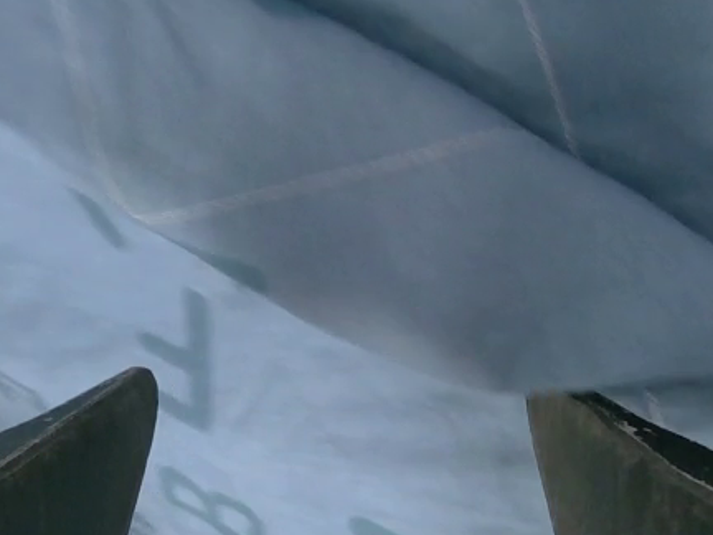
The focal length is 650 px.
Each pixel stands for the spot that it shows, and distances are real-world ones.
What is the Euclidean distance between the spot at x=598, y=326 and the spot at x=694, y=306? 17 millimeters
How much is the distance from the spot at x=649, y=260 to the spot at x=411, y=324? 48 millimeters
How far back from the lens is the spot at x=694, y=306? 113 millimeters
